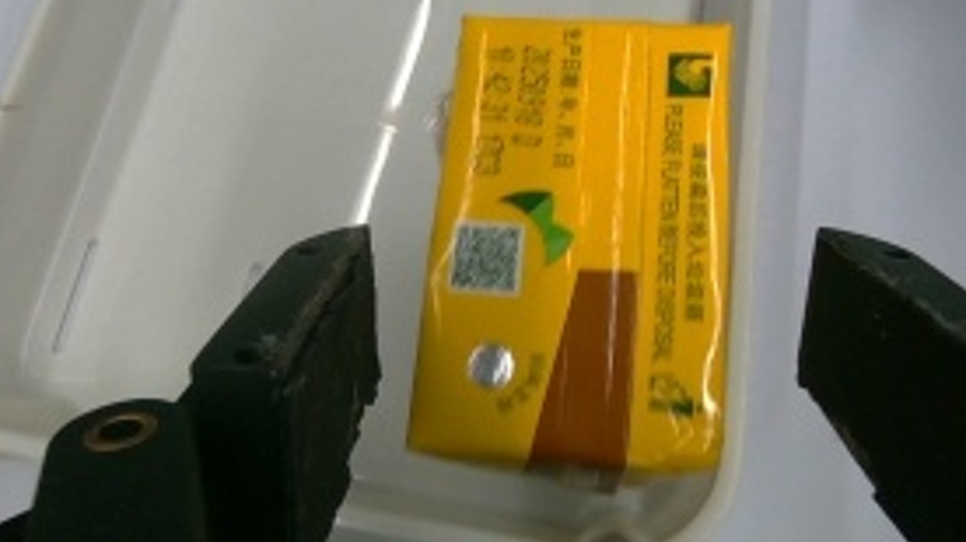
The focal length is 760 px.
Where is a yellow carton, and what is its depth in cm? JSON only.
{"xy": [572, 312], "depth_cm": 9.8}
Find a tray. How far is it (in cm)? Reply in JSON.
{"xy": [211, 127], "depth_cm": 24.0}
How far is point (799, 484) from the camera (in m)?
0.191
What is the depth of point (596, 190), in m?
0.103
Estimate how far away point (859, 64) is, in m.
0.221
